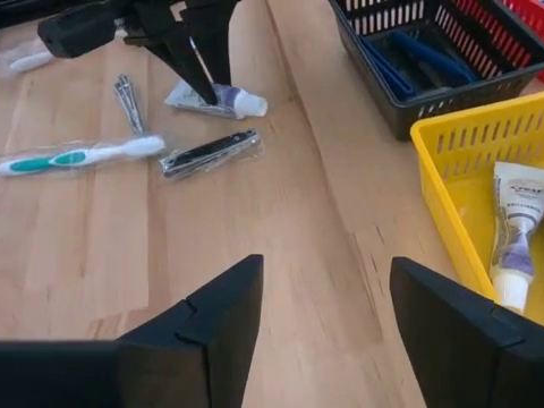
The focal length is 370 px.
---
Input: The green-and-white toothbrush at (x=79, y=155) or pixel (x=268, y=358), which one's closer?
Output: pixel (x=268, y=358)
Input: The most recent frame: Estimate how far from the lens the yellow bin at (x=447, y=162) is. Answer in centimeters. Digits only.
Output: 22.9
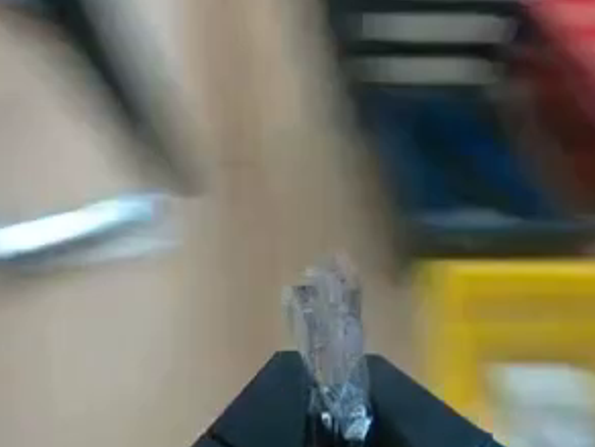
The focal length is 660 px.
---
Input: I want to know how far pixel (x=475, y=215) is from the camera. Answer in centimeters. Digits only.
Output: 31.0
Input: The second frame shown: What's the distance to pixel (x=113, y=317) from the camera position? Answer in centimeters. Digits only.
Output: 26.1
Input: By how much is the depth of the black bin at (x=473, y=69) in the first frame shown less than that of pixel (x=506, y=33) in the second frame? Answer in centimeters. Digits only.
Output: 6.9
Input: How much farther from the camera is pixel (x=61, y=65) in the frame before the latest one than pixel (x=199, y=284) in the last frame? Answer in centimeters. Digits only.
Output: 13.7
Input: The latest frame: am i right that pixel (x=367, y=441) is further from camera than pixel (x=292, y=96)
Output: no
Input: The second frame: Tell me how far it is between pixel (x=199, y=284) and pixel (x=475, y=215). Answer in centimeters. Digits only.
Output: 13.2
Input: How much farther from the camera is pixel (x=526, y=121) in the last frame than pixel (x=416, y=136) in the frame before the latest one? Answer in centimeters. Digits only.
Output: 14.4
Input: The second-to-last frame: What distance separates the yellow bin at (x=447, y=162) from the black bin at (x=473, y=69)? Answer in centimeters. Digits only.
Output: 11.7
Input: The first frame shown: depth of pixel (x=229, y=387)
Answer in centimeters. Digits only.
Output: 7.4
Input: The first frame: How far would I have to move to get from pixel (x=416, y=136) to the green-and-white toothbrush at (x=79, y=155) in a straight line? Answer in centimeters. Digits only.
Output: 26.6
